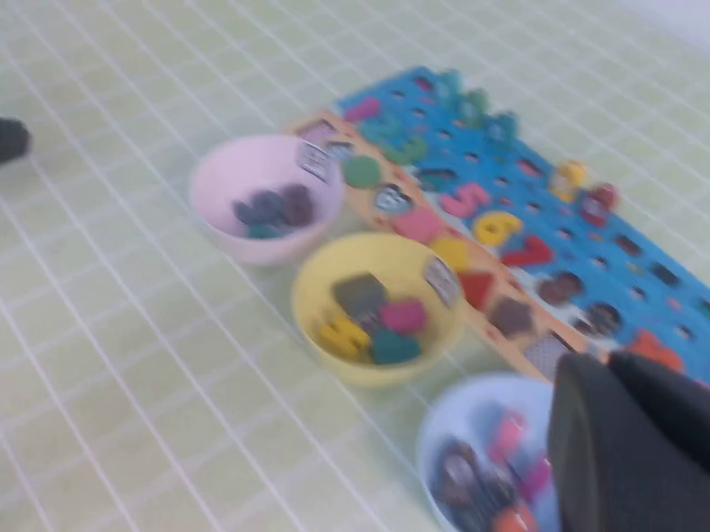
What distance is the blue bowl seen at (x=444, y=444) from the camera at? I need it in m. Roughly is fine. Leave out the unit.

0.43

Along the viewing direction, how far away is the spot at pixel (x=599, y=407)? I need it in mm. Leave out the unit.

91

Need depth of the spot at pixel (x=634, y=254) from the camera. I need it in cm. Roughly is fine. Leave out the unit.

54

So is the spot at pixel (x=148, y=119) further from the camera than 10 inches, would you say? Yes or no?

Yes.

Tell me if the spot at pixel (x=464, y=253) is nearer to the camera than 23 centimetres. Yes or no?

No.

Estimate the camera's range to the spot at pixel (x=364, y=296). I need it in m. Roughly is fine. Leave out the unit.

0.50

